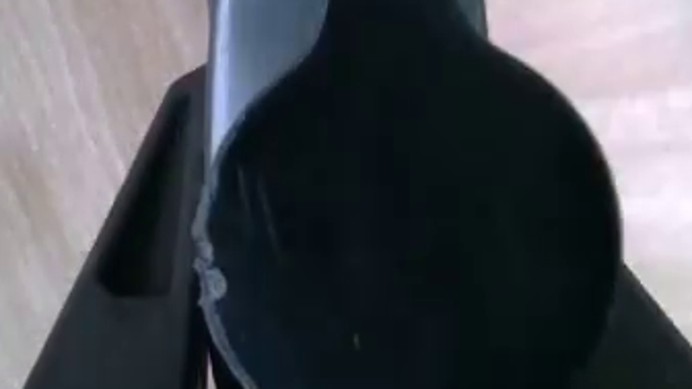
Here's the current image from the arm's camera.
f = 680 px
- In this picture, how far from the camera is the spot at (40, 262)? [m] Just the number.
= 0.250
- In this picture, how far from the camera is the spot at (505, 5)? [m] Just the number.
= 0.415
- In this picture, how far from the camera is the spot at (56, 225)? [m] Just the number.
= 0.254
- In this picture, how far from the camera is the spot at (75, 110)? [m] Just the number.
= 0.259
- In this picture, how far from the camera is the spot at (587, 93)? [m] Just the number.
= 0.396
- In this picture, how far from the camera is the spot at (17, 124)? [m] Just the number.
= 0.244
